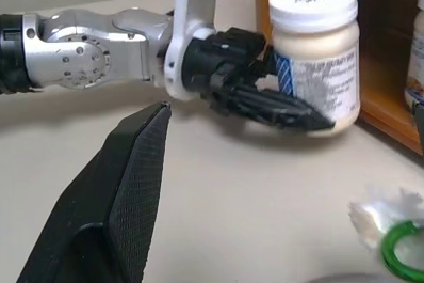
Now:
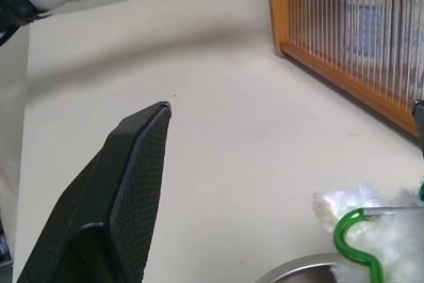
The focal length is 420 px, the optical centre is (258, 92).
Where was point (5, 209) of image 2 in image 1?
out of view
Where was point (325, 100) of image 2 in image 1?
hidden
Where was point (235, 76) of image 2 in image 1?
hidden
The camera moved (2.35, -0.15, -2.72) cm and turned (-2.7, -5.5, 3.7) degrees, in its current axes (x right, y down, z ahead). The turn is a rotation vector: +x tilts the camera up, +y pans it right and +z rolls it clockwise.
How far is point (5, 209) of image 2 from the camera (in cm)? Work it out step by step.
Same point in image 1: out of view, so can't triangulate
Depth ≈ 106.5 cm
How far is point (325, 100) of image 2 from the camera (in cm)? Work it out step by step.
Same point in image 1: hidden, so can't triangulate
Depth ≈ 37.6 cm
